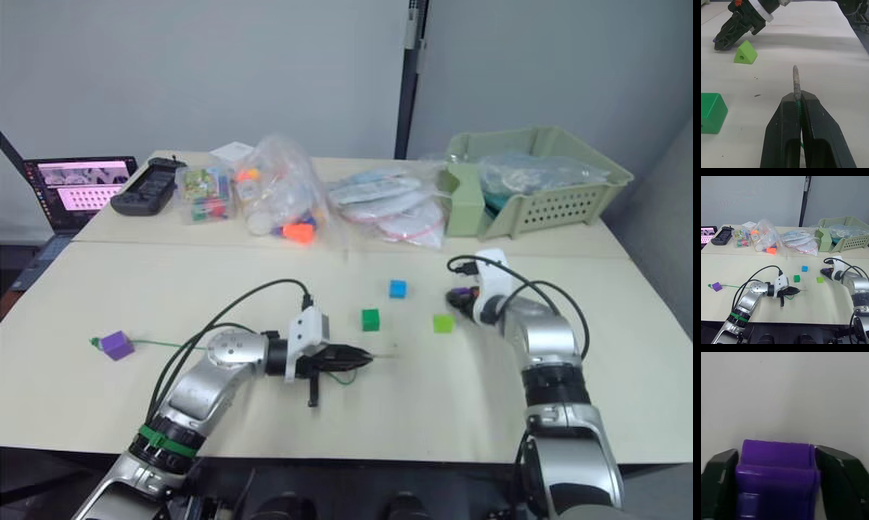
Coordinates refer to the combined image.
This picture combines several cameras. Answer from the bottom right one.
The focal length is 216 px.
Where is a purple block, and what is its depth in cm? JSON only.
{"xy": [776, 482], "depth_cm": 7.6}
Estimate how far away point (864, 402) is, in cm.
12.1
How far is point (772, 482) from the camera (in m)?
0.076
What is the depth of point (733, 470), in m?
0.080
